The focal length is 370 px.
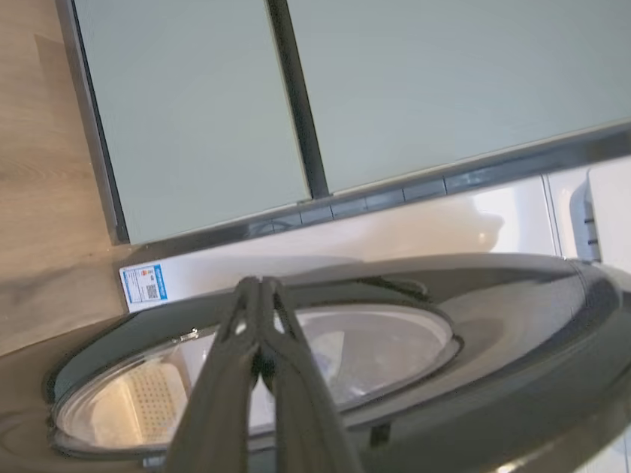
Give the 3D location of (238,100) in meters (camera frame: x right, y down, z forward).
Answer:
(-0.109, -0.192, 0.507)

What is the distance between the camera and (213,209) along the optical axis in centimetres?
54.7

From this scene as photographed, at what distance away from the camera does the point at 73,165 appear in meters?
0.656

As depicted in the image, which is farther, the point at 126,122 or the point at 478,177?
the point at 126,122

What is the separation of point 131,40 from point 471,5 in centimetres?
51.1

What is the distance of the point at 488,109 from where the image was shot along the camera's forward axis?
409 millimetres

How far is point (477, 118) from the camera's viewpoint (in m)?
0.414

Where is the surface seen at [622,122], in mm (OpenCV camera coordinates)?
(287, -108, 374)

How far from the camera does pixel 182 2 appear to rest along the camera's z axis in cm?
52.6

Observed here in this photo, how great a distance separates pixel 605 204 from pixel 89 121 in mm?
837

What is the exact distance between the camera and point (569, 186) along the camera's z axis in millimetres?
384

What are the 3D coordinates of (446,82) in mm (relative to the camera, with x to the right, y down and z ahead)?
(142, -169, 420)

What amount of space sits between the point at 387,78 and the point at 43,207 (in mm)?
599

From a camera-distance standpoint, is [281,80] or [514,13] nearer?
[514,13]

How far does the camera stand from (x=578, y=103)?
38.2 cm

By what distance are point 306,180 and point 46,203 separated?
1.578 ft

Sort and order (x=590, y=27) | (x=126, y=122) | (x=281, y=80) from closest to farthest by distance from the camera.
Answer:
(x=590, y=27) → (x=281, y=80) → (x=126, y=122)

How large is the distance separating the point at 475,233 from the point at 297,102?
10.51 inches

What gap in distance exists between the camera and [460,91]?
1.365ft

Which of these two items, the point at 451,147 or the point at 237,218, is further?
the point at 237,218

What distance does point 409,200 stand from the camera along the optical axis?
1.517 feet

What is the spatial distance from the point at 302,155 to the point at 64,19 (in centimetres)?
67.0

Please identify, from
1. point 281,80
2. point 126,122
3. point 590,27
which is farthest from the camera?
point 126,122
